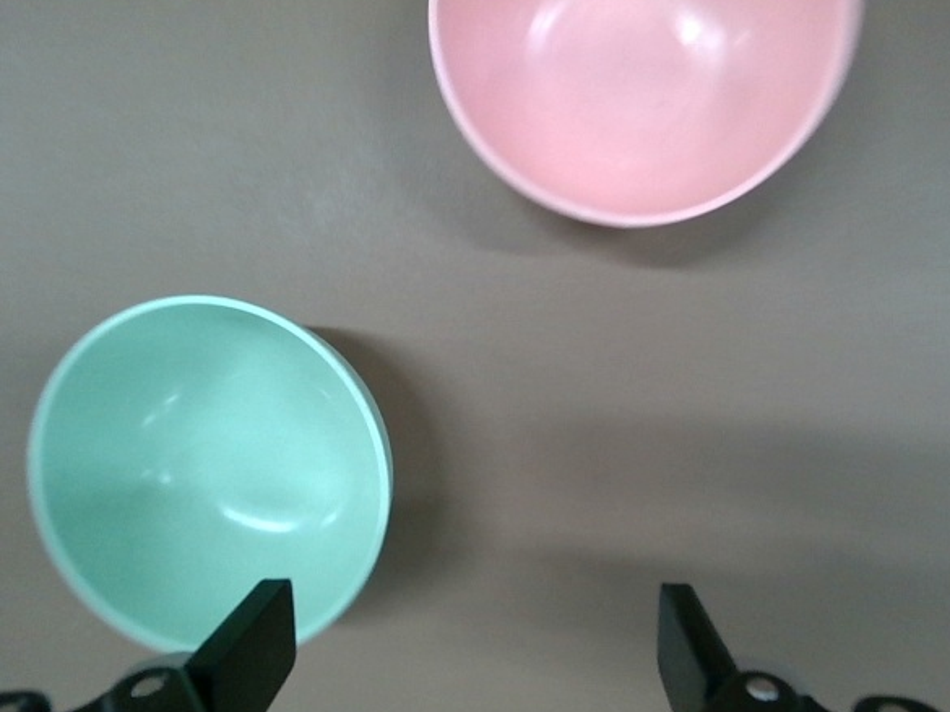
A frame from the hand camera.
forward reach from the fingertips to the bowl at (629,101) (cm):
10
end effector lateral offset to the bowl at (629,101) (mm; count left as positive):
-53
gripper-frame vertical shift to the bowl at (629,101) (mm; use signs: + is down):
-154
